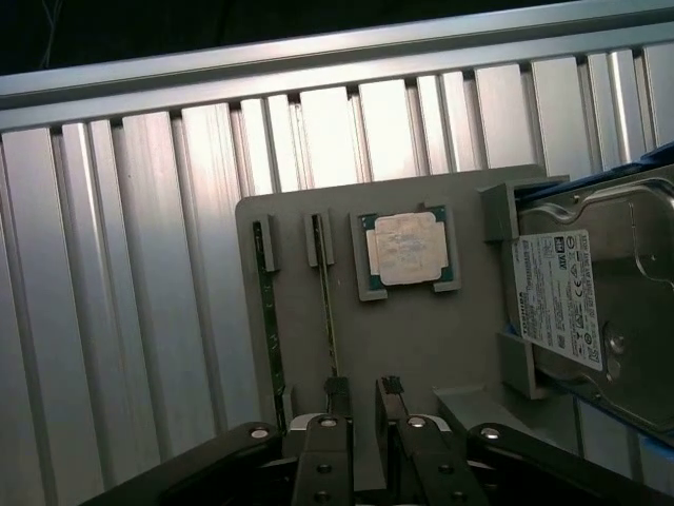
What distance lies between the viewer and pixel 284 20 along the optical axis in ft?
3.52

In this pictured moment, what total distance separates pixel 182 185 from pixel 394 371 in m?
0.19

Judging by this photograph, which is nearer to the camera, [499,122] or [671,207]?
[671,207]

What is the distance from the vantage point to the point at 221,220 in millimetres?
275

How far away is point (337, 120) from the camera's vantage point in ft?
0.91

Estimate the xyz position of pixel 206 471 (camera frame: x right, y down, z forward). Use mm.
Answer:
(-26, 43, 84)

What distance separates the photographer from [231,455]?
89 millimetres

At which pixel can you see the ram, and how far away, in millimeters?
(326,312), 257 millimeters

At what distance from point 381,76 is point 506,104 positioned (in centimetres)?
8.7

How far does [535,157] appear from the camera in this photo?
0.28 metres

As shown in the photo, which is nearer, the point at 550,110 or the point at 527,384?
the point at 527,384

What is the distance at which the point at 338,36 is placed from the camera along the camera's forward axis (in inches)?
10.92

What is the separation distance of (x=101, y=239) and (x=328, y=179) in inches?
6.15

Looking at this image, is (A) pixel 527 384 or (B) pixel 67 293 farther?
(B) pixel 67 293

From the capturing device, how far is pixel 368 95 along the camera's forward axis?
0.913ft

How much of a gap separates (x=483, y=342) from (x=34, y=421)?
0.994ft

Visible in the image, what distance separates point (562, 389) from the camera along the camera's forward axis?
22.9 cm

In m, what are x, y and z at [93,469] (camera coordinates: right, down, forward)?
(-0.162, 0.141, 0.273)
